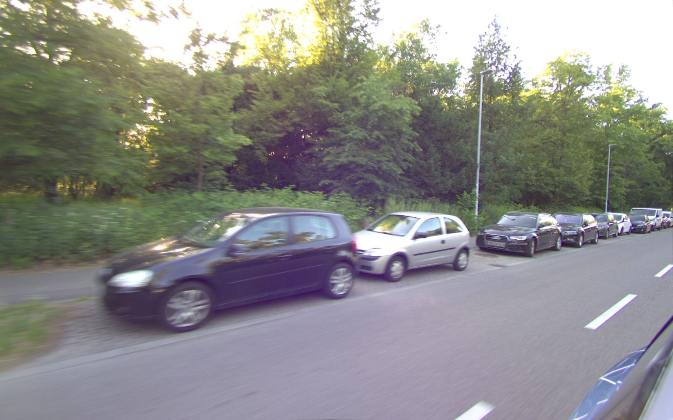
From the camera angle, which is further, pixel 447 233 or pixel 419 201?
pixel 419 201

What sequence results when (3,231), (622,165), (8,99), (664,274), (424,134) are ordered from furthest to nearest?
(622,165) > (424,134) > (664,274) > (3,231) > (8,99)

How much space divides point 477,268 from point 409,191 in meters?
7.89

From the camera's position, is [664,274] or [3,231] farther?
[664,274]

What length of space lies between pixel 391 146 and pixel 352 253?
12915mm

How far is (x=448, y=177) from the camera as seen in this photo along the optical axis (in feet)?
62.9

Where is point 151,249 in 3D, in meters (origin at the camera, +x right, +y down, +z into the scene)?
(-2.48, 0.57, 4.78)

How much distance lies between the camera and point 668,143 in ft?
162

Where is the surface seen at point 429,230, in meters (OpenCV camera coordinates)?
(2.48, 0.59, 8.86)

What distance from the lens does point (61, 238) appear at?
23.4 ft

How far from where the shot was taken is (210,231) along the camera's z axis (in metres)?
5.14

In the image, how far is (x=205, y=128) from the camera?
12164 mm

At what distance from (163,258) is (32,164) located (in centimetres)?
637

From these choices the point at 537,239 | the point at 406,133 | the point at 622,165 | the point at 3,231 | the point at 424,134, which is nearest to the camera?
the point at 3,231

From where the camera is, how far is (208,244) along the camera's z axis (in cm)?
483

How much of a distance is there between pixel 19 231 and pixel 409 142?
14344mm

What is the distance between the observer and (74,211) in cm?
855

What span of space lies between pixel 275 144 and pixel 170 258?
60.6 feet

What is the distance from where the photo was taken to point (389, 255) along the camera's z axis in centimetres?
726

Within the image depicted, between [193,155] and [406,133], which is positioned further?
[406,133]

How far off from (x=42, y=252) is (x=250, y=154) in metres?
14.4

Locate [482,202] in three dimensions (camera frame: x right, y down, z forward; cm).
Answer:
(860, -21, 1996)

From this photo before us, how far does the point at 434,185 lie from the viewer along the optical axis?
60.0ft
